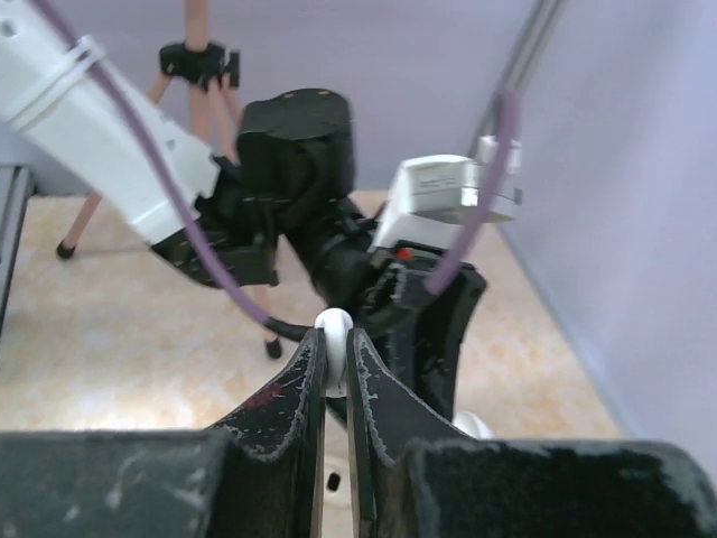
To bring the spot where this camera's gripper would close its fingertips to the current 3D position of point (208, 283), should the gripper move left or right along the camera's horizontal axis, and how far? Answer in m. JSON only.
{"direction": "left", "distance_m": 0.099}

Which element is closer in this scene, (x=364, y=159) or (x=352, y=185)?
(x=352, y=185)

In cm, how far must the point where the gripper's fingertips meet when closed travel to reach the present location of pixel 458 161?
13.3

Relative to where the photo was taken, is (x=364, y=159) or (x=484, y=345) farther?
(x=364, y=159)

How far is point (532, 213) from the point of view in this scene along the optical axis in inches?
31.05

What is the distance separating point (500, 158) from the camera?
0.749 feet

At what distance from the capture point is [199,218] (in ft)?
1.028

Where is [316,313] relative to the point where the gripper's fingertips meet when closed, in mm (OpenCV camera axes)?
(-49, 36, 483)

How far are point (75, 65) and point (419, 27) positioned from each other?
1.808 ft

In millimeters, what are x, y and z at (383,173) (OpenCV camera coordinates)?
(44, -168, 852)

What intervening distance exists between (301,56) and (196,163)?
42.8 centimetres

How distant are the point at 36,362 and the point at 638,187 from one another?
73.2cm

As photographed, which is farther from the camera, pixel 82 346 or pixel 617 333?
pixel 617 333

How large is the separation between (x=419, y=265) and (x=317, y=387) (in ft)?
0.559

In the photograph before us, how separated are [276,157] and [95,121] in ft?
0.340

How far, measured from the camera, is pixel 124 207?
0.303 meters

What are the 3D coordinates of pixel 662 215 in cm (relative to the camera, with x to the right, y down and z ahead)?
(36.4, -6.4, 58.1)

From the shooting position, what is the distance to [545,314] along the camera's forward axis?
723 millimetres

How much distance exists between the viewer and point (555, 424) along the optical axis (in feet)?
1.974

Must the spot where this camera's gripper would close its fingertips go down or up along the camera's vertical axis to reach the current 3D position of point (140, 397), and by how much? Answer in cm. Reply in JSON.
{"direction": "down", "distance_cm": 11.5}

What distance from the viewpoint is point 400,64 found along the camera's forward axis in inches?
28.69

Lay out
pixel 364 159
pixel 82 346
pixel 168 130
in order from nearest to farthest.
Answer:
pixel 168 130
pixel 82 346
pixel 364 159

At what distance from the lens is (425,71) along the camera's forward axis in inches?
29.48

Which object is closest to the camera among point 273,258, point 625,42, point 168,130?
point 168,130

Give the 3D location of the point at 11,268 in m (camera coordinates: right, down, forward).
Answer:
(-0.420, -0.001, 0.576)

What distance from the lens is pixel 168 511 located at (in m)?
0.031

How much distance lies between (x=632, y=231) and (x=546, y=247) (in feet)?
0.507
